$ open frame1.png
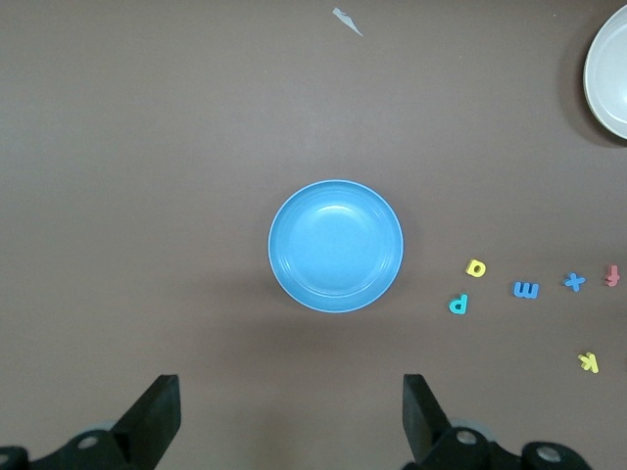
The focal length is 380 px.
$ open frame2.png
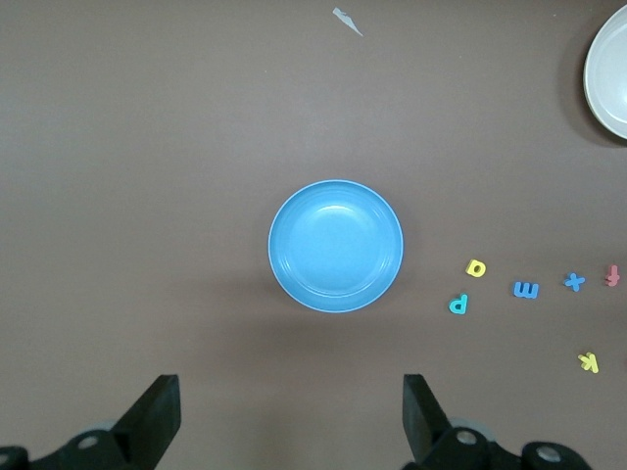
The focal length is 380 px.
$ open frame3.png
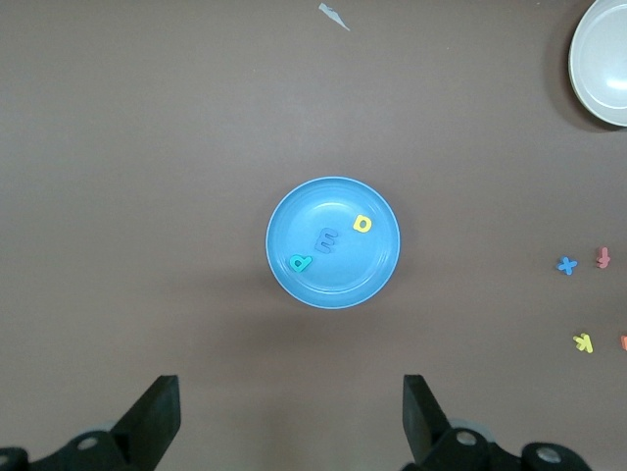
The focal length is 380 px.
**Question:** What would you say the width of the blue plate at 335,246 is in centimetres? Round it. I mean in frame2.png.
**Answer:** 20

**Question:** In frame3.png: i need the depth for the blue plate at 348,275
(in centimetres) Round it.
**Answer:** 58

